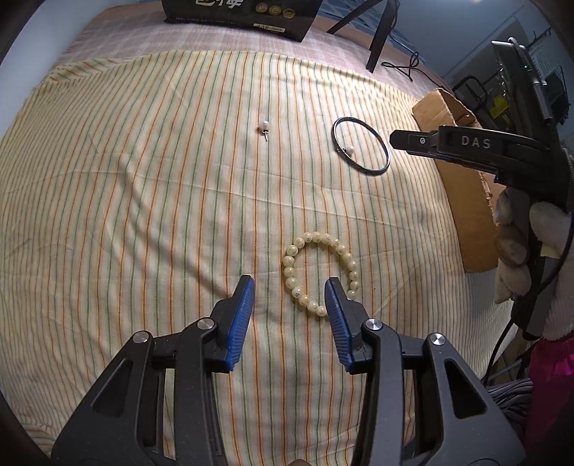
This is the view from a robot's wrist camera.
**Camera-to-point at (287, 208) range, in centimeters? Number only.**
16.3

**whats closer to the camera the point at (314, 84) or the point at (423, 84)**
point at (314, 84)

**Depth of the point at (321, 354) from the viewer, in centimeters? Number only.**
14.1

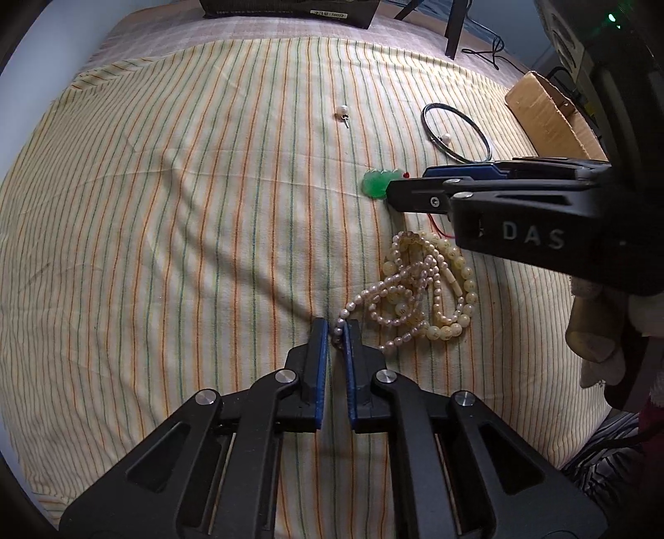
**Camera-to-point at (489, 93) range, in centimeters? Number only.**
22.6

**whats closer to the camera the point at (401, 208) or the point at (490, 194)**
point at (490, 194)

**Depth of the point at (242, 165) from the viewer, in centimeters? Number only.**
13.3

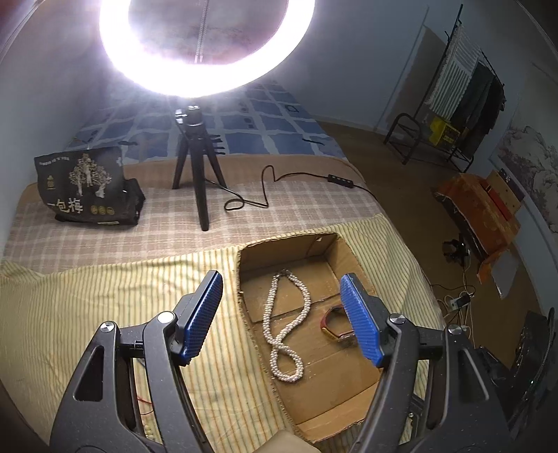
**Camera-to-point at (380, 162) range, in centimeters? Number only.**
148.4

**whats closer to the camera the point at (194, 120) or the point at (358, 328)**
point at (358, 328)

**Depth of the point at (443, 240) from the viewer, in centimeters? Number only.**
106.0

